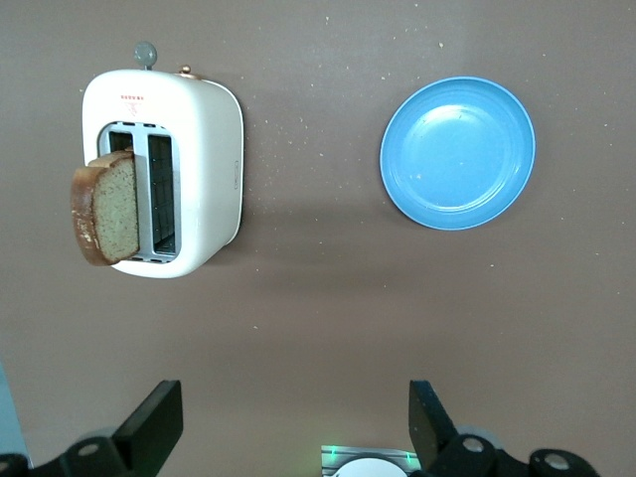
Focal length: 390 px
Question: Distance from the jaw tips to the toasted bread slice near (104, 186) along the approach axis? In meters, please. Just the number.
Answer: 0.200

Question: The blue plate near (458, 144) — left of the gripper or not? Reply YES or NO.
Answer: NO

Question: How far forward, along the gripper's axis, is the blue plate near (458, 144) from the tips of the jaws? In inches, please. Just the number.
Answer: 14.4

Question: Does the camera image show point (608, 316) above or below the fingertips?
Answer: above

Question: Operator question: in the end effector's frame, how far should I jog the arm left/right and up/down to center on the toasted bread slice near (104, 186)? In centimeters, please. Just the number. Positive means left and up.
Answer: 19.1, 9.7

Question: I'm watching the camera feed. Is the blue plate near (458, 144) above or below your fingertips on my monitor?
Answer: above

